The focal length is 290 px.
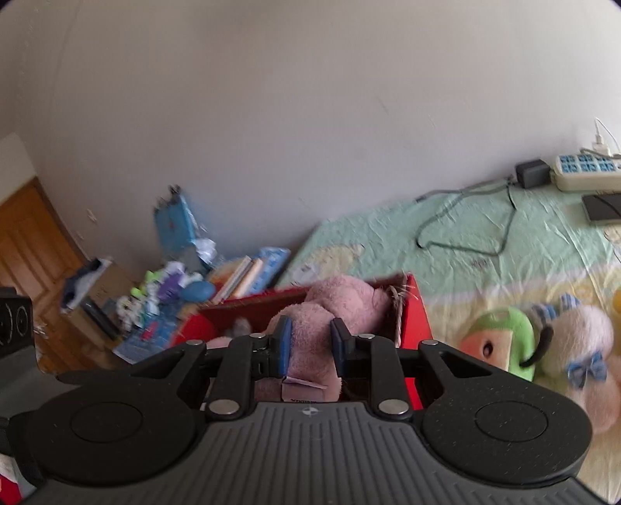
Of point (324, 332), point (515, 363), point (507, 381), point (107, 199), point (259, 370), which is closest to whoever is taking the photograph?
point (507, 381)

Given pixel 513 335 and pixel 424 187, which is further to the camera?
pixel 424 187

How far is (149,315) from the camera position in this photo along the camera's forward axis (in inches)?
33.49

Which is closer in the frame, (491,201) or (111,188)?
(491,201)

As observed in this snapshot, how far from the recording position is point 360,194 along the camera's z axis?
65.5cm

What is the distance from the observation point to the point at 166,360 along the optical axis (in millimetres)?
75

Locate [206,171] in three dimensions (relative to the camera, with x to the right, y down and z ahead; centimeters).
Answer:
(-31.3, -23.9, 80.2)

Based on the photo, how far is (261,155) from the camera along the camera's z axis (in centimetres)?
69.6

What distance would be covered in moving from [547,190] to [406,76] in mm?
335

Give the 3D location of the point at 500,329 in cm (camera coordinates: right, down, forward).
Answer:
(15.4, 6.3, 19.3)

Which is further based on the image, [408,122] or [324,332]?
[408,122]

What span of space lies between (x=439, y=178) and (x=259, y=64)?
0.465 m

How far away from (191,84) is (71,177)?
4.189 feet

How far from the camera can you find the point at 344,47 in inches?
18.03

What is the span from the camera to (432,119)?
483 mm

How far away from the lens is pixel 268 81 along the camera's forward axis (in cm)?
56.1

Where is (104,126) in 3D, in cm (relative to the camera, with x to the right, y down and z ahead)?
(-83.3, -50.7, 86.4)

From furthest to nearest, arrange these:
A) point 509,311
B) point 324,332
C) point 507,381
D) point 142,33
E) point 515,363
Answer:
1. point 142,33
2. point 509,311
3. point 515,363
4. point 324,332
5. point 507,381

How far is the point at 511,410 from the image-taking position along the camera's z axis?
4.6cm

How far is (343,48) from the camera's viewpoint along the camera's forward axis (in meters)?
0.459

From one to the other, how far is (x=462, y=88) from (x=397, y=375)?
0.548m

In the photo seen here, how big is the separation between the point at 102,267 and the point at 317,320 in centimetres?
129.7

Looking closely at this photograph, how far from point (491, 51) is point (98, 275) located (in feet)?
4.864
